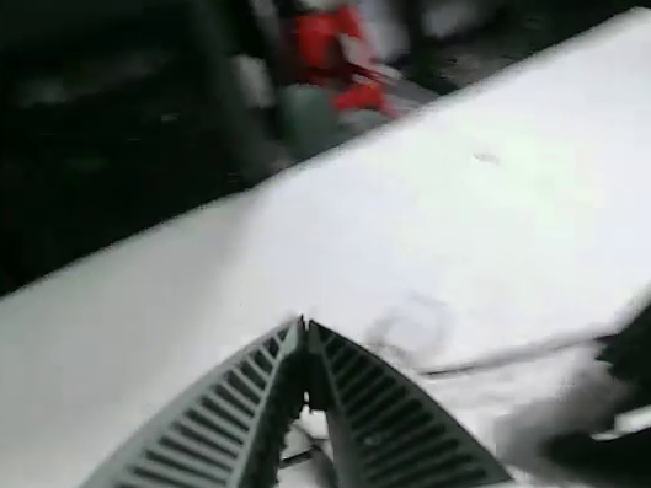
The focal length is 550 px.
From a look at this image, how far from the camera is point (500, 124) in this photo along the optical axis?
560 mm

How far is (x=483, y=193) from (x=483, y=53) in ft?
8.43

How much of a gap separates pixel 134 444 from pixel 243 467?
0.02 meters

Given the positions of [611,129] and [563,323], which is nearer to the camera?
[563,323]

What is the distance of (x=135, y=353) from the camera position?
421 mm

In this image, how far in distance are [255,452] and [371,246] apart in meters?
0.37

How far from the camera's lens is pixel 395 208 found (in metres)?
0.49

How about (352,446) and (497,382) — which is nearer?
(352,446)

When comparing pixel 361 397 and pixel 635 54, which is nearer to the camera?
pixel 361 397

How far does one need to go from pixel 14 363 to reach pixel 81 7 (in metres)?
0.27

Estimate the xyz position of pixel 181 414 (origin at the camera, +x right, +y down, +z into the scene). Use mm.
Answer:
(-25, 29, 97)

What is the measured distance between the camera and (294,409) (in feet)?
0.38

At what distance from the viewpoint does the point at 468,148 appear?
0.54 meters

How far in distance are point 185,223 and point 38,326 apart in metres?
0.15

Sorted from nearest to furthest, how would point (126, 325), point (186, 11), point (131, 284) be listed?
1. point (186, 11)
2. point (126, 325)
3. point (131, 284)

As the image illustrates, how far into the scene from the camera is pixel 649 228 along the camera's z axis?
0.40 m

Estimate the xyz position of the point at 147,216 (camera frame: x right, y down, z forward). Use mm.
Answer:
(-166, -25, 521)

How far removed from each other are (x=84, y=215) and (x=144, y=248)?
0.195 ft

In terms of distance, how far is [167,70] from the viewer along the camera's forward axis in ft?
1.46

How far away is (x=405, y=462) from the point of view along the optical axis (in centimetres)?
9.0

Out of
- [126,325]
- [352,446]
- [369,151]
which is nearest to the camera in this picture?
[352,446]

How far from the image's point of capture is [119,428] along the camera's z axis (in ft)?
1.21

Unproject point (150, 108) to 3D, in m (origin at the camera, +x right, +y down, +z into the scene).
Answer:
(-0.145, -0.112, 0.462)
